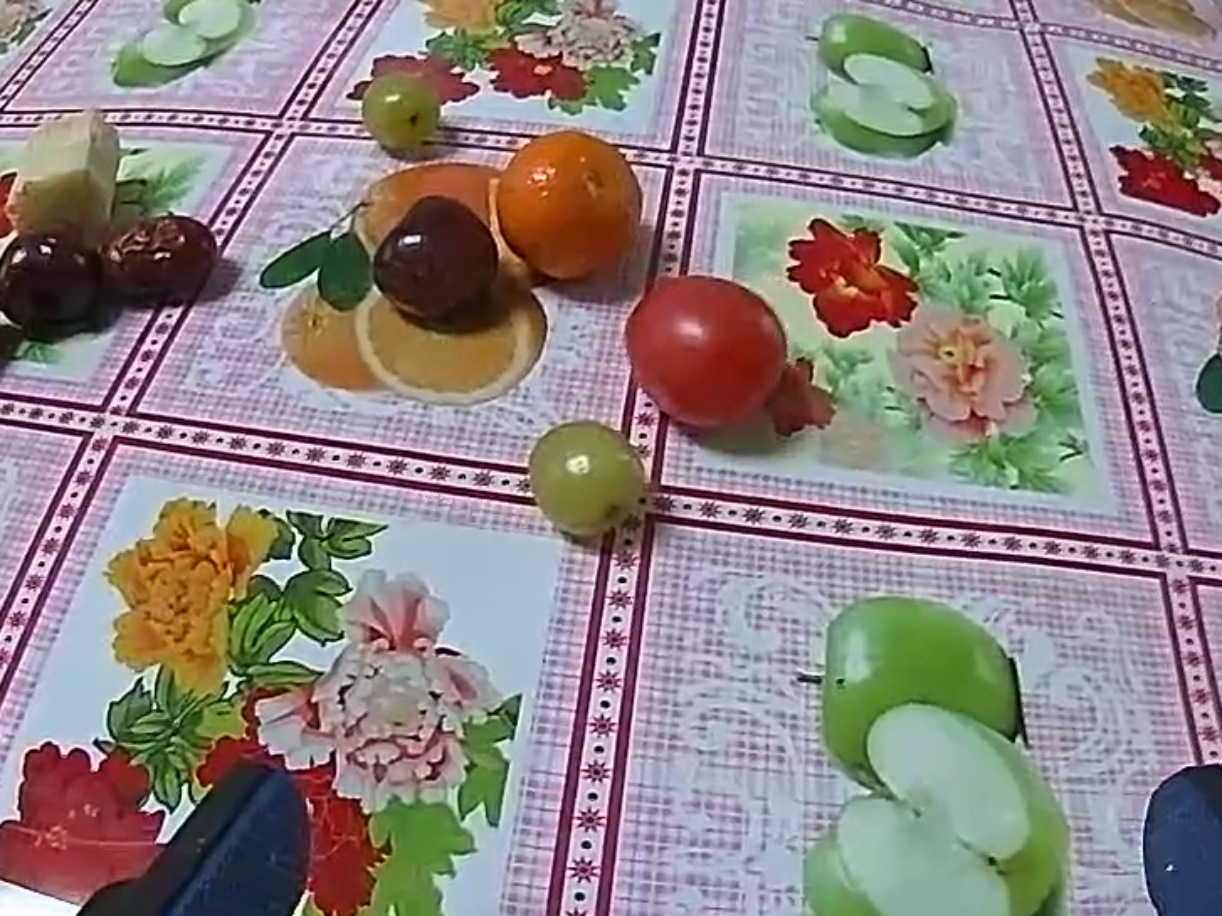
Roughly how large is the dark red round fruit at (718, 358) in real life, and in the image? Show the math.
True span ≈ 3.4 cm
Edges: (643, 299), (767, 398)
Span in the image = √((767 - 643)² + (398 - 299)²) = 159 px
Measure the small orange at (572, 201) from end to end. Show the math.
True span ≈ 3.4 cm
Edges: (502, 234), (632, 174)
Span in the image = √((632 - 502)² + (234 - 174)²) = 143 px
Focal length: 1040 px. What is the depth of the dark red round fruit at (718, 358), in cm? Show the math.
Distance = focal length · true span / span in the image = 1040 · 3.4 / 159 = 22.2 cm
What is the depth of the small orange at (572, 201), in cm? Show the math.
Distance = focal length · true span / span in the image = 1040 · 3.4 / 143 = 24.7 cm
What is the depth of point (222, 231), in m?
0.252
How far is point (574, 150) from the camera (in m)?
0.236
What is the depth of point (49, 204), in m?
0.224
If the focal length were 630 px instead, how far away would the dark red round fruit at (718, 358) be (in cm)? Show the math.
Distance = focal length · true span / span in the image = 630 · 3.4 / 159 = 13.5 cm
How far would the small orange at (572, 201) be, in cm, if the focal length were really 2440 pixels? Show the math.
Distance = focal length · true span / span in the image = 2440 · 3.4 / 143 = 58.0 cm
